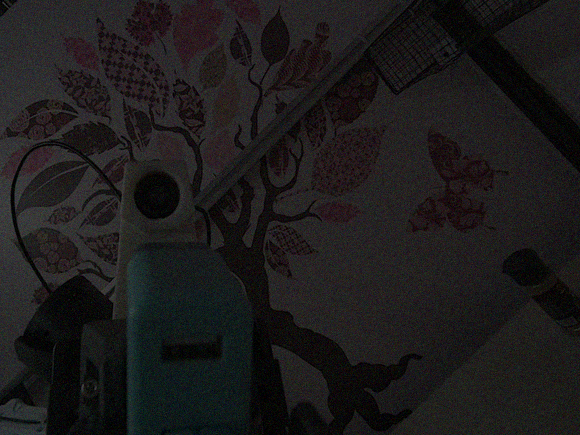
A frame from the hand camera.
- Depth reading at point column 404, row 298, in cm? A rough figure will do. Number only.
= 76
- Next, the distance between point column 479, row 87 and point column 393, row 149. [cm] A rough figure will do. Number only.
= 18
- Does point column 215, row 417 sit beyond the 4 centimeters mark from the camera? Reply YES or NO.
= YES
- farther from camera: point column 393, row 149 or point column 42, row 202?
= point column 393, row 149
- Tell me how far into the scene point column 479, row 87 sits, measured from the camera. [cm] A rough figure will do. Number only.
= 78
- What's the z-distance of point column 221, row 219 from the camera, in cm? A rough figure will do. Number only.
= 70
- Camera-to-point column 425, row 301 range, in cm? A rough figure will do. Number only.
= 76
